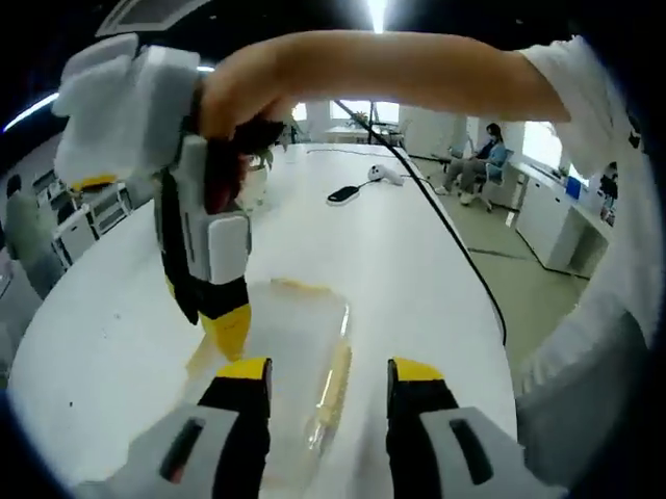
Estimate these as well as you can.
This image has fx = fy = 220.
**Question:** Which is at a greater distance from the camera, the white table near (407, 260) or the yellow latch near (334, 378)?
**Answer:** The white table is deeper.

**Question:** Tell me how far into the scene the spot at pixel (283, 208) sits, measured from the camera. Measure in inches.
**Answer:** 21.0 in, roughly.

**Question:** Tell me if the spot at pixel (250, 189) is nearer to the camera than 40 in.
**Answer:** yes

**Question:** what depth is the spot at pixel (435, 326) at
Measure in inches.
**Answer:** Depth: 9.7 in.

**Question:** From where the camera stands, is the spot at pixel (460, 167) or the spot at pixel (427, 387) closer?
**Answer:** Going with the spot at pixel (427, 387).

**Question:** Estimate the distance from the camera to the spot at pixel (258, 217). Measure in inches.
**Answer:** Close to 19.7 in.

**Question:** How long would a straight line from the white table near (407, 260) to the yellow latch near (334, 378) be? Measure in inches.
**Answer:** I'd say 9.2 in.

